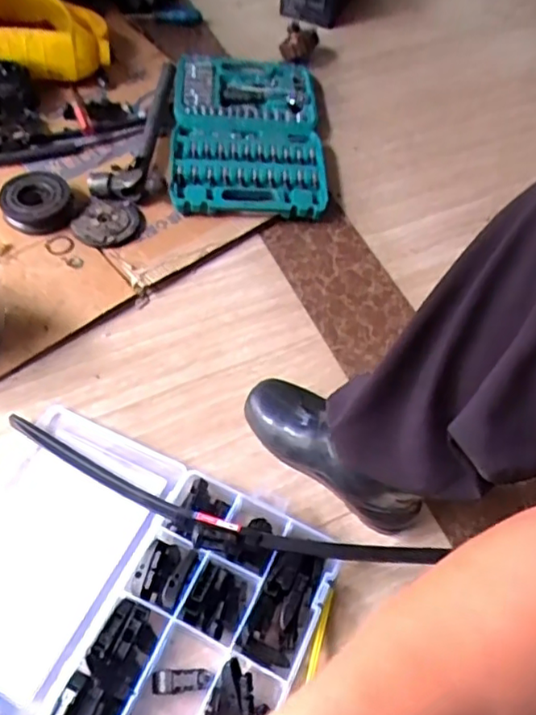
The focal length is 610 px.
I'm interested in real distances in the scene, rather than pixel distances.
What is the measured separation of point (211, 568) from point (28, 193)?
2.025ft

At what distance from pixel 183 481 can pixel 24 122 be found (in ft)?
2.262

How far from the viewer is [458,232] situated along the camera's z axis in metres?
1.042

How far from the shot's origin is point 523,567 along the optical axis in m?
0.288

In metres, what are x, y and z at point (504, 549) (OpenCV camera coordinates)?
(0.116, 0.094, 0.299)

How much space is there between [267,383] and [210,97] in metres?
0.562

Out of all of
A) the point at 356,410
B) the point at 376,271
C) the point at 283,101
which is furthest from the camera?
the point at 283,101

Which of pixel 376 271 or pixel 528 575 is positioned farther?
pixel 376 271

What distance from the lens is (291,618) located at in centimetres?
62.9

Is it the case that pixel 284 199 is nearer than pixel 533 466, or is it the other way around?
pixel 533 466

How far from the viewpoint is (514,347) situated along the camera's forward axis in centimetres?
38.4

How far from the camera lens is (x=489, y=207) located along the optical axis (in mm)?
1111

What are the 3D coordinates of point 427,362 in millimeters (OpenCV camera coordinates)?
(123, 4, 469)

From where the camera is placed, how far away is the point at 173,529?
2.163 feet

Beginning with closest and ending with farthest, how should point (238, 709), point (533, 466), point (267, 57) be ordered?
point (533, 466) < point (238, 709) < point (267, 57)

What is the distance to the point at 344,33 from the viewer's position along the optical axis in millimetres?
1134

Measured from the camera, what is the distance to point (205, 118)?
1014 millimetres

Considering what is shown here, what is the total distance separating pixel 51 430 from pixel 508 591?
0.612m

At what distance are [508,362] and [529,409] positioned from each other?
0.041 m

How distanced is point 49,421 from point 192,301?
0.847 ft

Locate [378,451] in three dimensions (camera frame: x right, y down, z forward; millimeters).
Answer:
(97, 82, 537)

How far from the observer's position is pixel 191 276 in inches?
35.31

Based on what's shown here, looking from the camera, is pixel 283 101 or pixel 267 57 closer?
pixel 283 101
